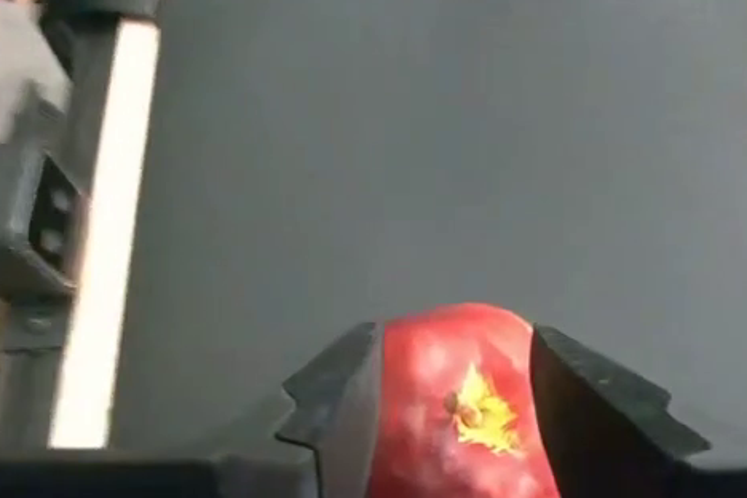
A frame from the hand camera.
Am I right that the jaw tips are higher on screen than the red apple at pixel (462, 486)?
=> yes
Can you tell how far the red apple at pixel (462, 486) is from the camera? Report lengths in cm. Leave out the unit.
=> 13.4
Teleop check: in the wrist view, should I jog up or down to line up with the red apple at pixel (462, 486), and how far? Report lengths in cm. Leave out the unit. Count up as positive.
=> -4.7
